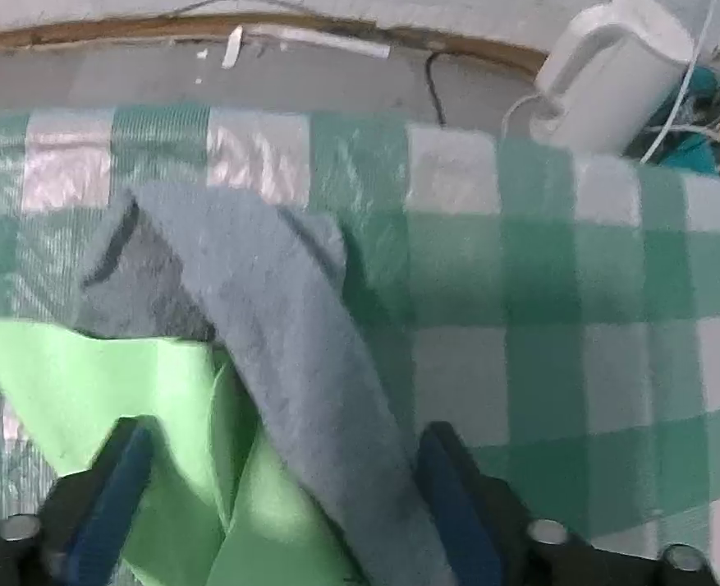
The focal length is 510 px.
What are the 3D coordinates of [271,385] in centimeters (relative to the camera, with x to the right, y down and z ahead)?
(-1.8, 1.9, 10.2)

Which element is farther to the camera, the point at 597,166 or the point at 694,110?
the point at 694,110

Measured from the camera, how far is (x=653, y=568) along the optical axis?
2.78 inches

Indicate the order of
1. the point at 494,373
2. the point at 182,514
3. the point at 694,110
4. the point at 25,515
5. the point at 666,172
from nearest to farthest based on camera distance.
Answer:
the point at 25,515 → the point at 182,514 → the point at 494,373 → the point at 666,172 → the point at 694,110

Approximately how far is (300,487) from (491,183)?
10.6 centimetres

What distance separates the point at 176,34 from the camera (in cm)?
64.2

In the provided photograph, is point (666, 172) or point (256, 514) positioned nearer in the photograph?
point (256, 514)

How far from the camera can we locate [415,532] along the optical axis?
0.114m

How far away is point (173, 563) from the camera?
0.340ft

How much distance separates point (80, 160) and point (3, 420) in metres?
0.082

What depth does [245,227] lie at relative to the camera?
108mm

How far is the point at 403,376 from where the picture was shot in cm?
14.3

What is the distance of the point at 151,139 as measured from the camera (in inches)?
5.42

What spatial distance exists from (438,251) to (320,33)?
2.098ft

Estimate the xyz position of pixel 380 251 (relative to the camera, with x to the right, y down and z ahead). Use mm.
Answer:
(6, -12, 147)

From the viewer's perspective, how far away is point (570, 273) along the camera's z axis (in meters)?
0.159

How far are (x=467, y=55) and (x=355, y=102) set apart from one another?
0.213 meters

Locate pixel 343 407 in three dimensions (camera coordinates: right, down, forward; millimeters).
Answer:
(-3, 24, 103)

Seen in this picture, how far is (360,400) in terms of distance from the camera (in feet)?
0.344

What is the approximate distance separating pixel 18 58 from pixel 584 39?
2.597 feet

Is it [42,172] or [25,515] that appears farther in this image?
[42,172]

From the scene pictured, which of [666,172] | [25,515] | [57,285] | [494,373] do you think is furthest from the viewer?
[666,172]

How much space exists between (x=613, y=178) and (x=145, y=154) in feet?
0.516
